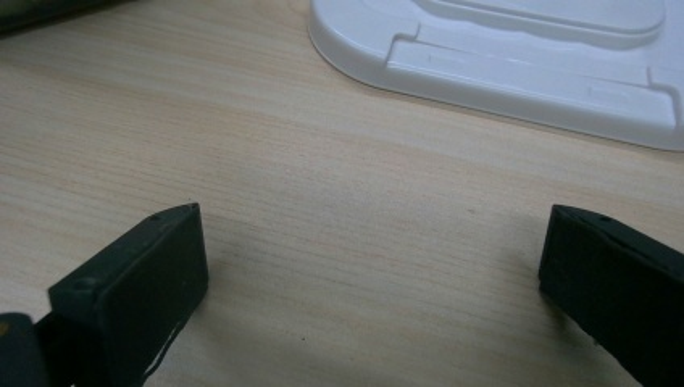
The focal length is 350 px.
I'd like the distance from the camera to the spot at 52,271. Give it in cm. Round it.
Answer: 10
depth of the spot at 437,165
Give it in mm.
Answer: 114
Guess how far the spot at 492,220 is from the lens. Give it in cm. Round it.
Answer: 11
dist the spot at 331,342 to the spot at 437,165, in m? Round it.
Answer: 0.06
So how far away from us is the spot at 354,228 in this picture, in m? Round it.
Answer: 0.10
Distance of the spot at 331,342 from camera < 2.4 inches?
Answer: No
